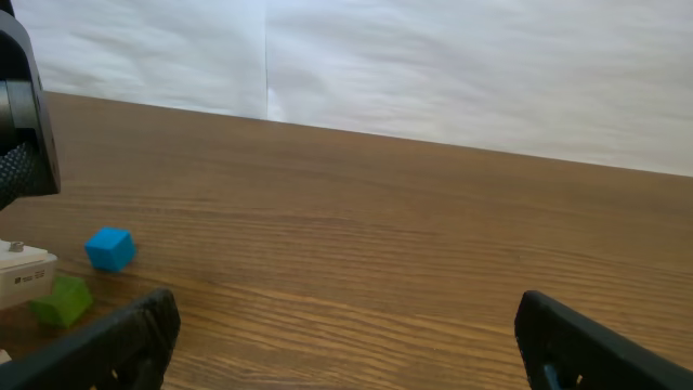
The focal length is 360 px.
**Question:** For 'the gripper does not have the green cube at pixel (59,309) on its ___ side' to be inaccurate in the camera view, which word goes in the blank, left or right?
(1) right
(2) left
**Answer:** (2) left

**Question:** Calling sorted(objects, key=lambda o: o.y) on pixel coordinates with y pointing down, which is last, the green cube at pixel (59,309) or the blue cube at pixel (109,247)?
(1) the blue cube
(2) the green cube
**Answer:** (2) the green cube

**Question:** If I poke the blue cube at pixel (109,247) on its left side, will it slide toward the centre of the photo?
(1) yes
(2) no
**Answer:** (1) yes

